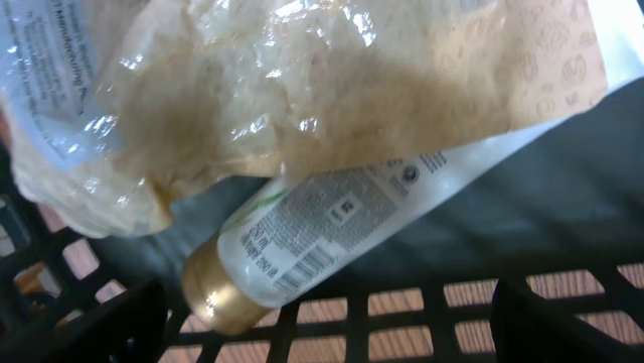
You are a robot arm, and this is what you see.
For the fingers to point straight at the package at column 252, row 87, how much horizontal and vertical travel is needed? -> left: 2.6 cm, then up: 5.0 cm
Would the gripper still be short of the package at column 252, row 87 after advancing 10 cm in the direction it points? -> no
